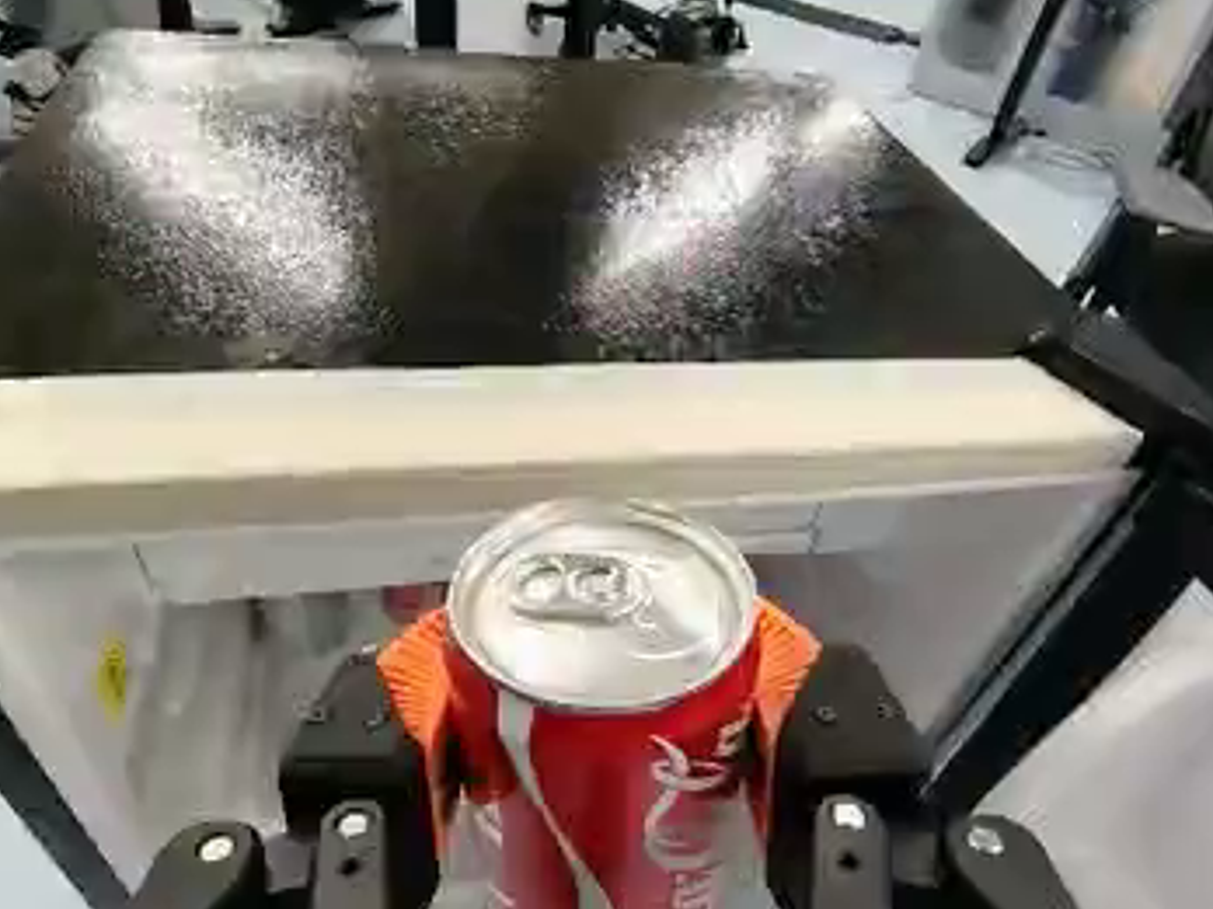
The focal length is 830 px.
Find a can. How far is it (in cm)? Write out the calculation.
Location: (597, 614)
Edges: (465, 760), (740, 760)
Size in the image = 740 − 465 = 275 px
True size ≈ 4.7 cm
Depth = focal length × true size / size in the image = 830 × 4.7 / 275 = 14.2 cm
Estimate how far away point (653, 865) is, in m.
0.150
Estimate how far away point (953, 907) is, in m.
0.116
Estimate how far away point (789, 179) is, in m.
0.441
